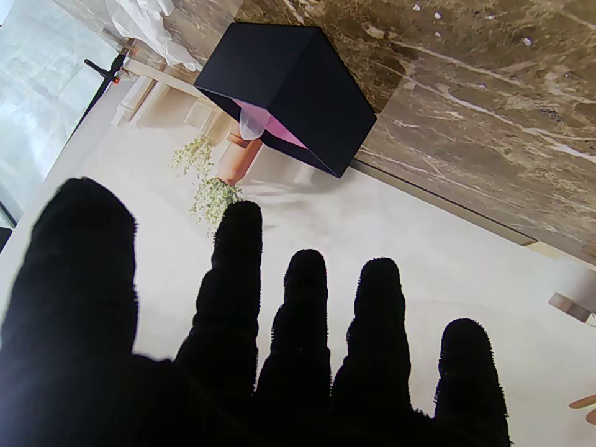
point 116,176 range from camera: 95.1 cm
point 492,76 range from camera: 21.5 cm
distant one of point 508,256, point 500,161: point 508,256
